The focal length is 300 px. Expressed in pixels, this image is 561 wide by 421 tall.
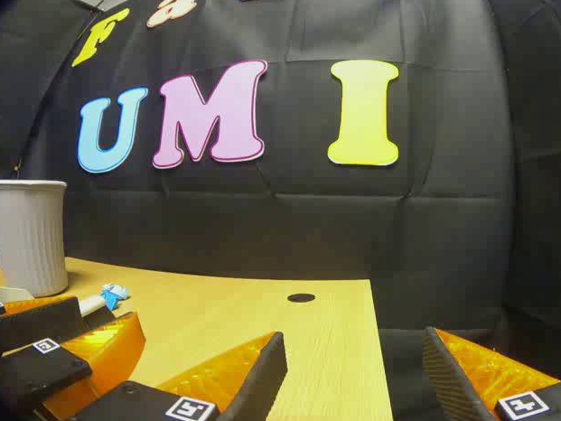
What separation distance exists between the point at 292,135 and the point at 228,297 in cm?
43.8

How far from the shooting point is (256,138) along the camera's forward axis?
69.4 cm

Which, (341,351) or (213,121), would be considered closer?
(341,351)

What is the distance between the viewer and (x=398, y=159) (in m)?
0.620

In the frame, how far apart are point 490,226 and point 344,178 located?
0.389 m

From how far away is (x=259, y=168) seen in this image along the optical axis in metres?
0.697

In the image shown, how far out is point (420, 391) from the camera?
622 mm

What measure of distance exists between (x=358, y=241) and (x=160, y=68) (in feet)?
2.754

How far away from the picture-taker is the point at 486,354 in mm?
88

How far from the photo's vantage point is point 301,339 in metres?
0.371

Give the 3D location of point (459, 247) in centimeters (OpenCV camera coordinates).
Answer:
(42.4, 10.5, 59.2)

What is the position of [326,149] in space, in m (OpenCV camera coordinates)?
(0.104, -0.162, 0.657)

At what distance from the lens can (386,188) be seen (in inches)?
24.88

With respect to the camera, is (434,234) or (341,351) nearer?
(341,351)

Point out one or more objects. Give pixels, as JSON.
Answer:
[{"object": "garbage bin", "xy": [29, 238]}, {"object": "broom handle", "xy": [89, 304]}]

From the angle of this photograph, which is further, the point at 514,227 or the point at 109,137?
the point at 109,137

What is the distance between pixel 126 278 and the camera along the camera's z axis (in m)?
0.692

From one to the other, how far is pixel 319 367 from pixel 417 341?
484mm
